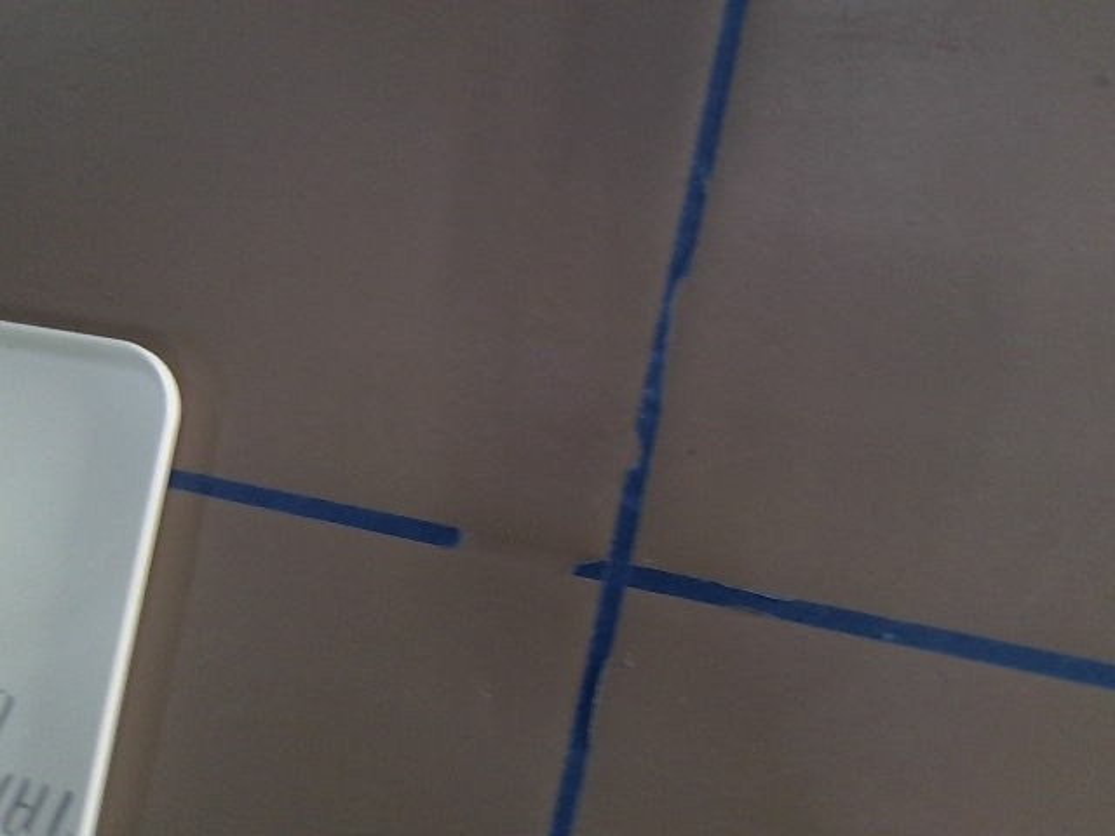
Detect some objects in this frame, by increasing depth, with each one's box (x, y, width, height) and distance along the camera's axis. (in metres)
1. blue tape: [575, 561, 540, 129]; 0.321 m
2. blue tape: [551, 0, 196, 836]; 0.351 m
3. blue tape: [169, 470, 293, 79]; 0.382 m
4. white plastic tray: [0, 322, 179, 514]; 0.400 m

